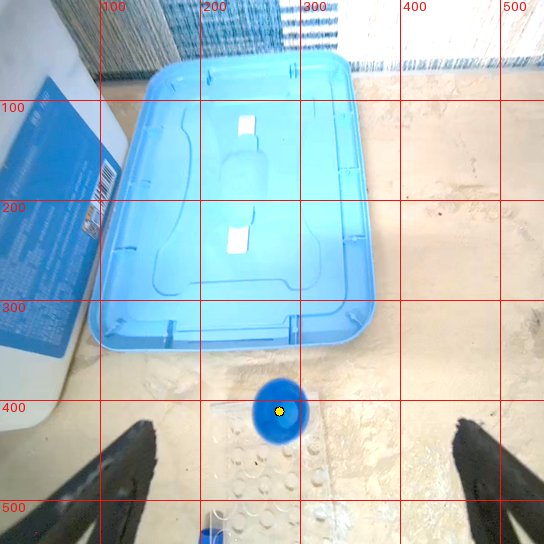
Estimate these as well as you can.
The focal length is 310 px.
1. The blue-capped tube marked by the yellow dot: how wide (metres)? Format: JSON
{"result_m": 0.041}
